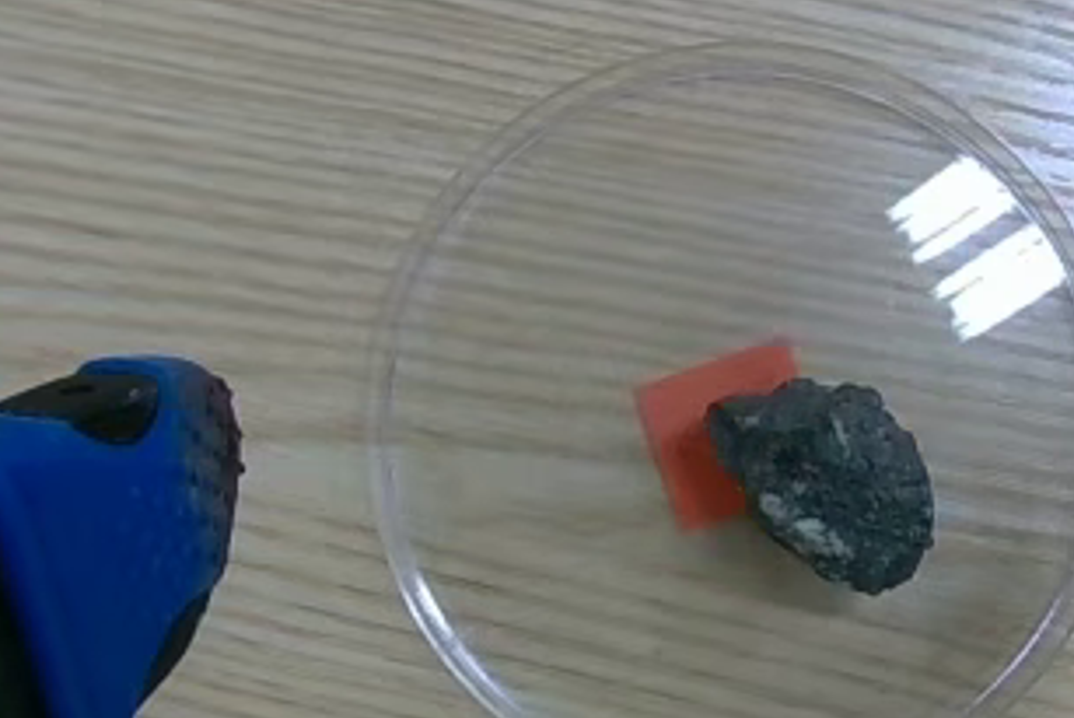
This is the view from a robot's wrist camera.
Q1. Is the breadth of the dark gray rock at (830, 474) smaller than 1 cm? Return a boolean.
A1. false

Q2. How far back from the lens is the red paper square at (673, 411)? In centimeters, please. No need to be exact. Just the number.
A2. 18

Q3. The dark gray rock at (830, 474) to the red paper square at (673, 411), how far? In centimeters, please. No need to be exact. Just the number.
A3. 3

